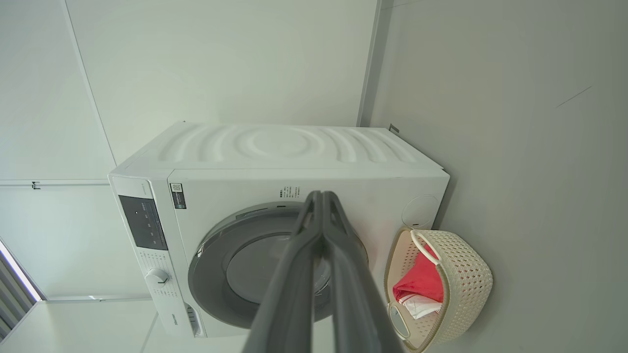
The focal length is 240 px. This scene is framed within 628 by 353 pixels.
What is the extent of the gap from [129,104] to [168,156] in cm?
55.5

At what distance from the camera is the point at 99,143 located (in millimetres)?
974

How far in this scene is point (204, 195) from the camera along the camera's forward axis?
20.73 inches

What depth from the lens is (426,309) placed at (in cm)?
57.4

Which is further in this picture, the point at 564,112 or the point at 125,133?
the point at 125,133

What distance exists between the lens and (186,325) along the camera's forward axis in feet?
2.403

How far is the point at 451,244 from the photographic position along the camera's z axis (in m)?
0.519

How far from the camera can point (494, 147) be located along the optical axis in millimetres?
509

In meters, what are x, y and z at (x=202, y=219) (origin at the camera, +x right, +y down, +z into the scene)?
(-0.249, 0.056, 0.551)

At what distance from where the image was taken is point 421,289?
0.586m

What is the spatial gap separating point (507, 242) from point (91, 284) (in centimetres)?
185.7

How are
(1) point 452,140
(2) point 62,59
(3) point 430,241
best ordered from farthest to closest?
(2) point 62,59, (1) point 452,140, (3) point 430,241

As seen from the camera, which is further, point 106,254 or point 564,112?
point 106,254

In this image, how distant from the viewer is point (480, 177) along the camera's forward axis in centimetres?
54.6

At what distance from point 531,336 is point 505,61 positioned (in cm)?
53.3

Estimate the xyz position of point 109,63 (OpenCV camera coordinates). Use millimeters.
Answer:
(-740, -484, 849)

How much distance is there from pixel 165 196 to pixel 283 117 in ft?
2.163

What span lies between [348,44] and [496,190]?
29.85 inches

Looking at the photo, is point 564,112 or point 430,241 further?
point 430,241

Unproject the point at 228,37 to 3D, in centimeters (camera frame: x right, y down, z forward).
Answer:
(-30.2, -57.5, 86.2)

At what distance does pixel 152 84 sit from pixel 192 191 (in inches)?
26.43

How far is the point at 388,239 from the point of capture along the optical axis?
0.651m

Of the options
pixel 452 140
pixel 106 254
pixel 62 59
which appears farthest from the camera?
pixel 106 254
